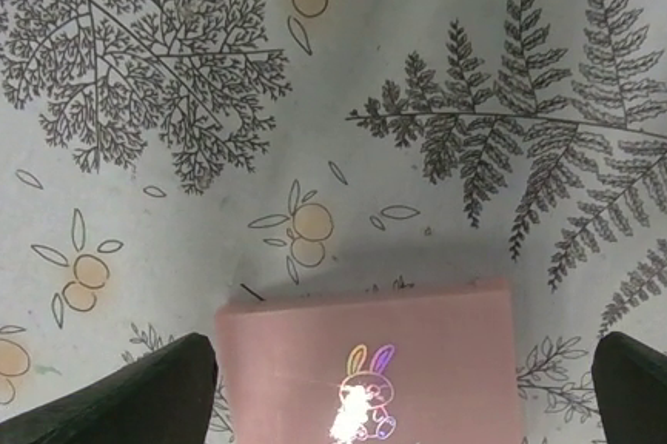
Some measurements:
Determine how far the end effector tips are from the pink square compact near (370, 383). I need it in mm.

The gap is 20mm.

